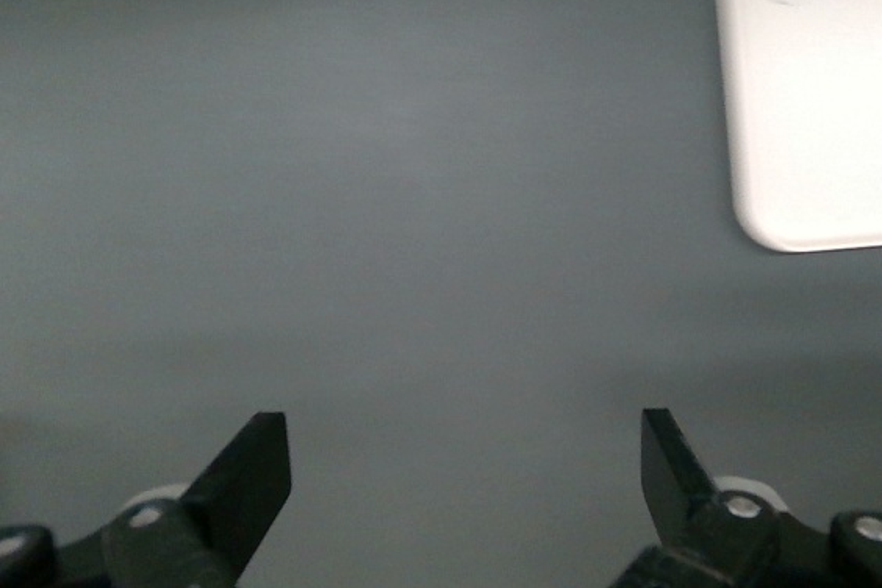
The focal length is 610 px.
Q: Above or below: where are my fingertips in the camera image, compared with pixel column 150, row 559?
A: above
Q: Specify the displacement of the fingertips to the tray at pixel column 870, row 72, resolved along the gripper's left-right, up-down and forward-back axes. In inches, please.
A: right by 9.3 in, then up by 5.3 in, then forward by 8.7 in
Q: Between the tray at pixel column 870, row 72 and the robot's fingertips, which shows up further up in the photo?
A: the tray at pixel column 870, row 72
